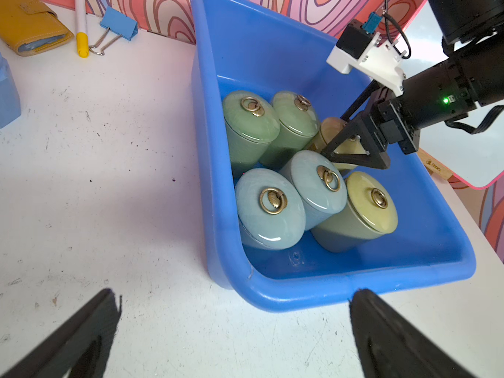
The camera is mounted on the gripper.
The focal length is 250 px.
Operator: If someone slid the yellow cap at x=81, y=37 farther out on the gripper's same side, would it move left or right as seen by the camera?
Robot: left
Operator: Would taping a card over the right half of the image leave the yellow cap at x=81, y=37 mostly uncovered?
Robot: yes
